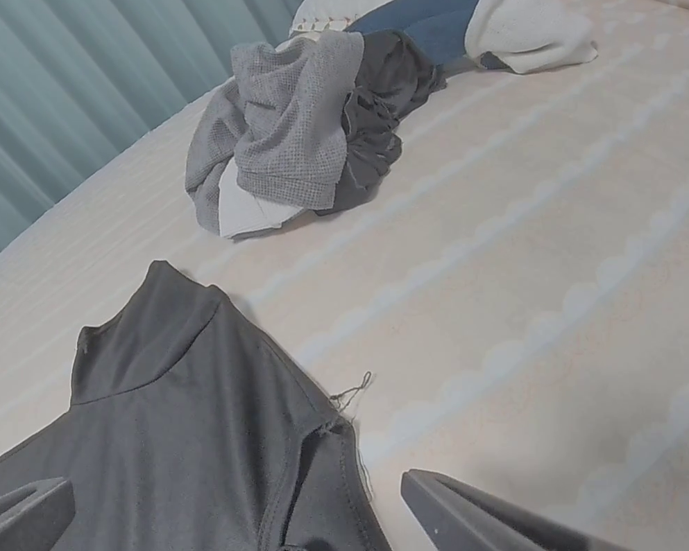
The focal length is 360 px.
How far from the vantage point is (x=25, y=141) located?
3.424ft

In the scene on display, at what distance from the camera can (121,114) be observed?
1.185 m

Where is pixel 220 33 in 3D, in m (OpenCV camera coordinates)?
(-0.416, -0.957, 1.203)

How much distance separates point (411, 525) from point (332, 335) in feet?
0.394

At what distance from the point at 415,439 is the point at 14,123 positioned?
1.713 m

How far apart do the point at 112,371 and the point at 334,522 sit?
0.756ft

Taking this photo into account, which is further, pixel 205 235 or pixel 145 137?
pixel 145 137

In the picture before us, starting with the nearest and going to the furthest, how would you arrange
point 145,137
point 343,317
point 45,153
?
point 343,317 → point 145,137 → point 45,153

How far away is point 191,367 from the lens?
239 millimetres

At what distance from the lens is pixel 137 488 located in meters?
0.180

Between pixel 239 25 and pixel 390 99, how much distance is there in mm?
1222

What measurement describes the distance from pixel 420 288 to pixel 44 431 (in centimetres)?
35.4

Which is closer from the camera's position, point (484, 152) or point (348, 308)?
point (348, 308)

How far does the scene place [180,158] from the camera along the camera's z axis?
0.626 metres

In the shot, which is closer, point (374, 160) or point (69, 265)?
point (374, 160)

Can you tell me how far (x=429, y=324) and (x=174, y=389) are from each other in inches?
7.07

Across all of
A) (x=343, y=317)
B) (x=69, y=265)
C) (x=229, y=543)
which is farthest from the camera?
(x=69, y=265)

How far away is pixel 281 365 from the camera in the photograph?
21.6 centimetres

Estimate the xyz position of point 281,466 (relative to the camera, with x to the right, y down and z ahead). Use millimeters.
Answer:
(-29, 101, 174)

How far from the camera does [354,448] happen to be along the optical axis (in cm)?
17.4

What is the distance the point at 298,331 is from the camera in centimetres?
24.2

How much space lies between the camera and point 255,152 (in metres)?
0.288

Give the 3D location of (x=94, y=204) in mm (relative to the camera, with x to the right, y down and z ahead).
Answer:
(-570, -180, 694)
